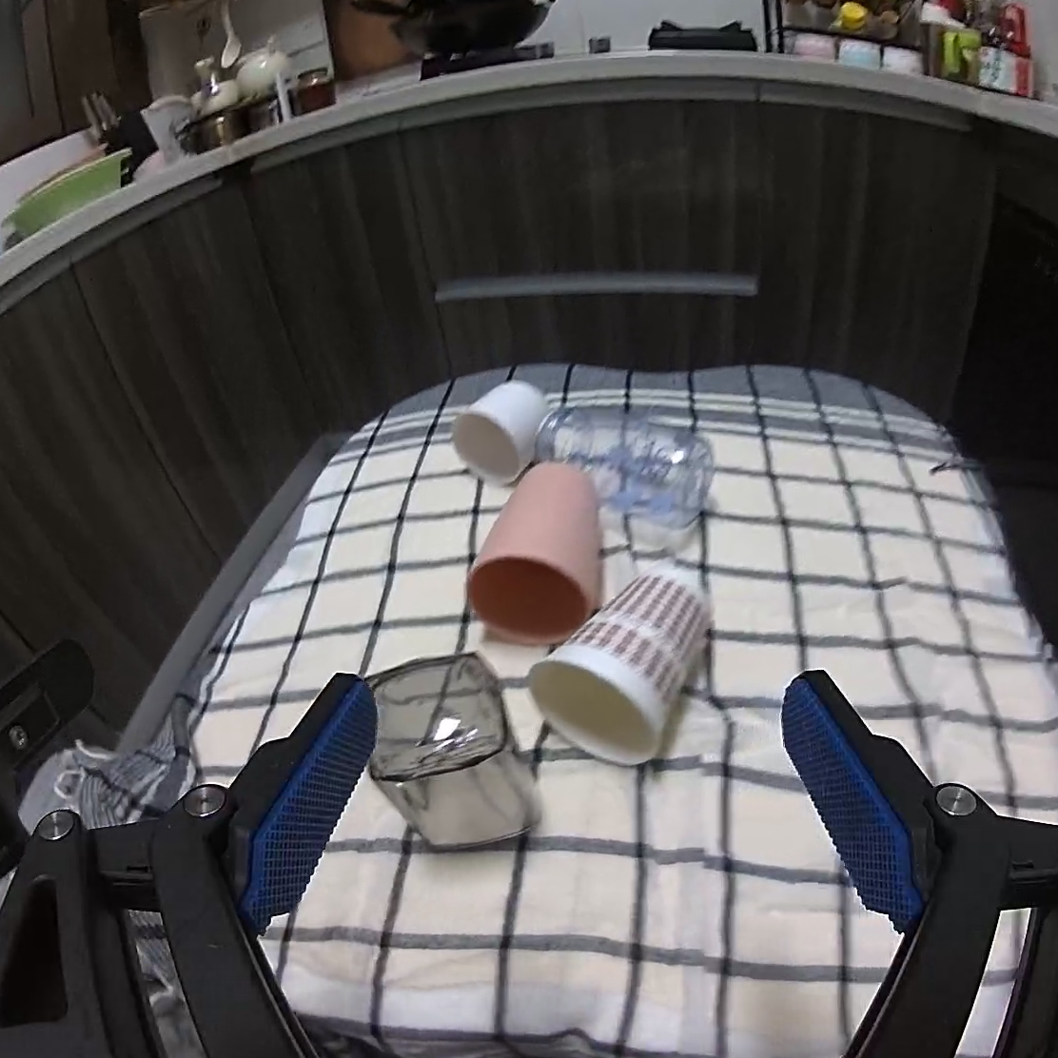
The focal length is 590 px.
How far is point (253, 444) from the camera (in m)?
1.10
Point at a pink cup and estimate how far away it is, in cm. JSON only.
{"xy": [536, 557], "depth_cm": 31.6}
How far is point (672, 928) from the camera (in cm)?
22.4
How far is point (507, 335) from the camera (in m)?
1.10
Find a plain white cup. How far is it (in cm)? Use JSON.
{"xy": [495, 430], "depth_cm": 44.9}
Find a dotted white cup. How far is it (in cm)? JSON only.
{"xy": [626, 662], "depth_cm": 26.6}
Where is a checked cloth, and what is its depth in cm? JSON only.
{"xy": [760, 866], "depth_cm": 24.3}
